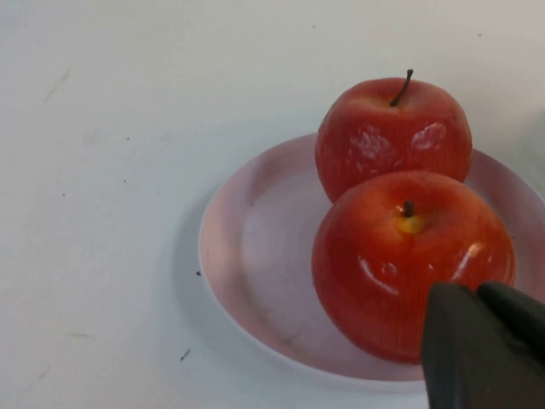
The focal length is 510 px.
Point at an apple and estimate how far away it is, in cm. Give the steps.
Pixel: (407, 230)
Edges: (331, 319), (479, 196)
Size in the image = √((479 - 331)² + (319 - 196)²) = 192 px
Physical size ≈ 7.7 cm
Depth = focal length · physical size / size in the image = 510 · 7.7 / 192 = 20.5 cm
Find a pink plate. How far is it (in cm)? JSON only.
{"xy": [261, 219], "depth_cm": 31.0}
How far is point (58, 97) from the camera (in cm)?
45.3
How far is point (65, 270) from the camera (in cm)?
29.9
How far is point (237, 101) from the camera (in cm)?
42.2
